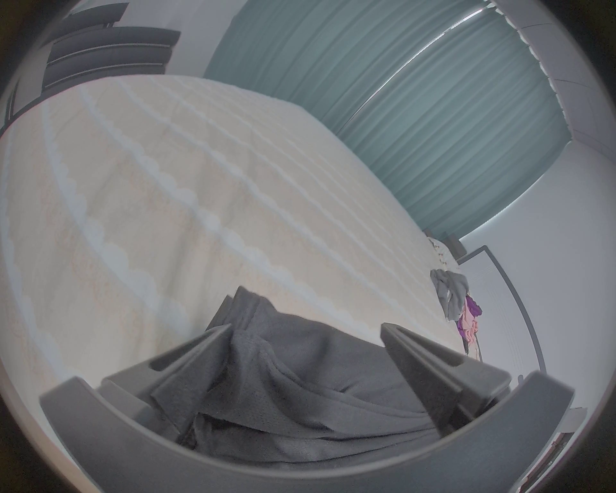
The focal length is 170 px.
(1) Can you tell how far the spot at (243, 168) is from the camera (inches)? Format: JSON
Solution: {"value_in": 7.9}
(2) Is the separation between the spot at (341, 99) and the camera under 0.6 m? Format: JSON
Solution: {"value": false}
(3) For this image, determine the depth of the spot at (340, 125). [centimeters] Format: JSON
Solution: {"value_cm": 125.1}
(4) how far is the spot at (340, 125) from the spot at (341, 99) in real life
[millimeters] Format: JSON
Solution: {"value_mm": 229}
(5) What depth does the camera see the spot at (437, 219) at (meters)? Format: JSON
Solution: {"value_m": 1.511}
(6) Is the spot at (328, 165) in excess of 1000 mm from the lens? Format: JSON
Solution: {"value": false}
